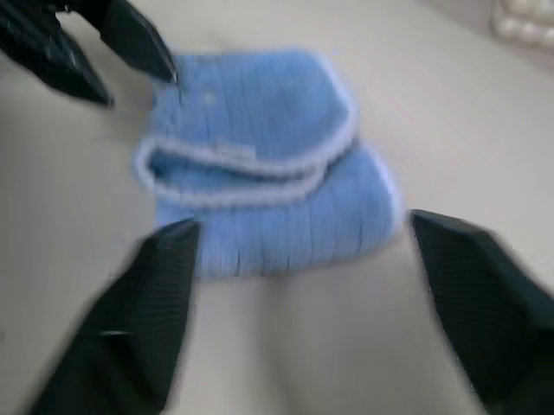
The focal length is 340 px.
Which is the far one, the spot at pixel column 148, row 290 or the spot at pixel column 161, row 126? The spot at pixel column 161, row 126
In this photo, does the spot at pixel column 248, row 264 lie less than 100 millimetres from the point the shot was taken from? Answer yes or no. No
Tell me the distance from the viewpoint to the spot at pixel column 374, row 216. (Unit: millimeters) About 163 millimetres
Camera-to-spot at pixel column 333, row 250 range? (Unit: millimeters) About 162 millimetres
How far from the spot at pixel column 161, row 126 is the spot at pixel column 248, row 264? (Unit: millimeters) About 94 millimetres
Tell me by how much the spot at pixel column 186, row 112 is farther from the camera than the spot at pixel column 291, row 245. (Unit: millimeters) About 44 millimetres
